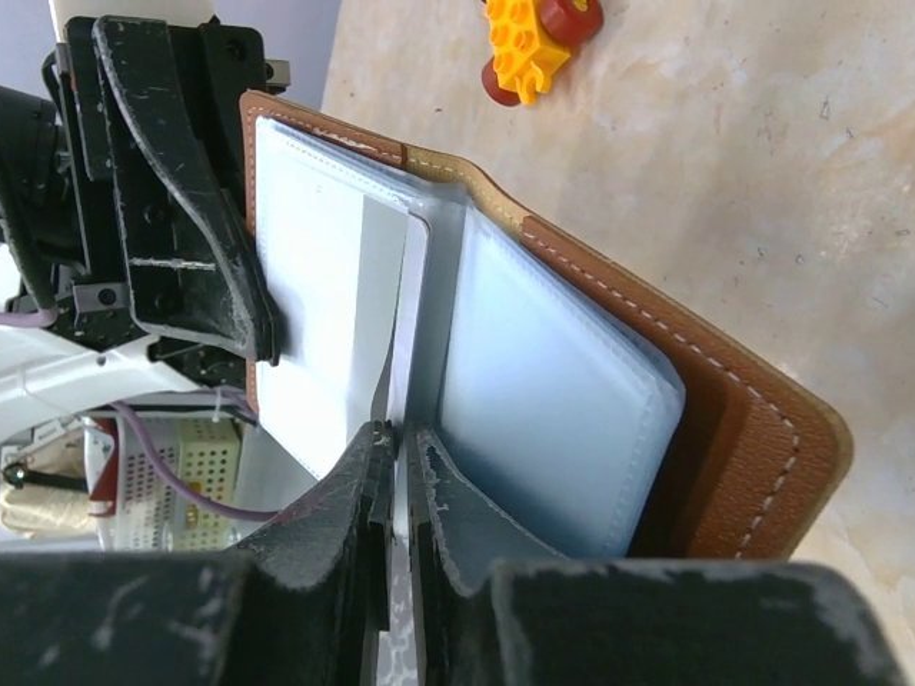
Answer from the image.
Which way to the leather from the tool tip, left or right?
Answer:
right
